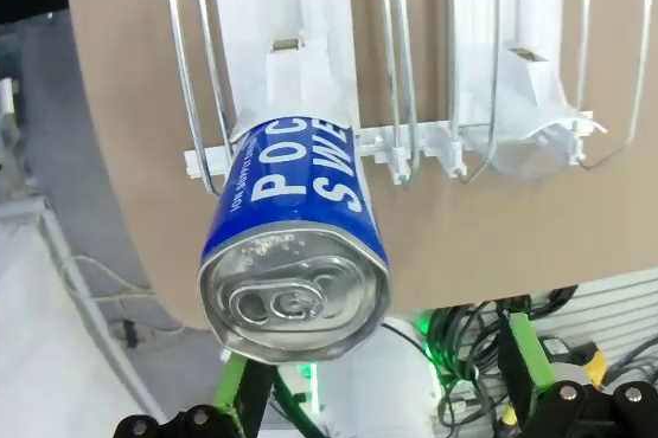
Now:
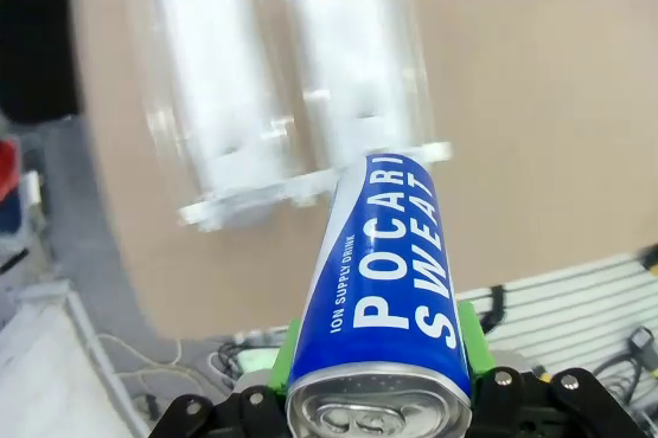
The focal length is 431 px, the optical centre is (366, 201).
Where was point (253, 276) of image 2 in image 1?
hidden
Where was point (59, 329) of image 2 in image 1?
[33, 252]
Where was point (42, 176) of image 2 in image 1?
[17, 83]
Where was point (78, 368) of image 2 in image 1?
[53, 294]
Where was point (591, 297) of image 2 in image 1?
[654, 276]
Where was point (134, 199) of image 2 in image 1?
[139, 129]
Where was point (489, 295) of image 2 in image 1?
hidden
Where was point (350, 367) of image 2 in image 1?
moved
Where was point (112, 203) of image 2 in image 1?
[100, 134]
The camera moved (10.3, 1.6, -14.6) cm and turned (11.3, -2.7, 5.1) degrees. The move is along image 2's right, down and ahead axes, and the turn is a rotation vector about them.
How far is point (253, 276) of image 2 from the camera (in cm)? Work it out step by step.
Same point in image 1: hidden, so can't triangulate
Depth ≈ 41.6 cm
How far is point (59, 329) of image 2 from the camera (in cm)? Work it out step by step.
Same point in image 1: (33, 252)
Lens distortion: too large to triangulate
Depth ≈ 129.5 cm
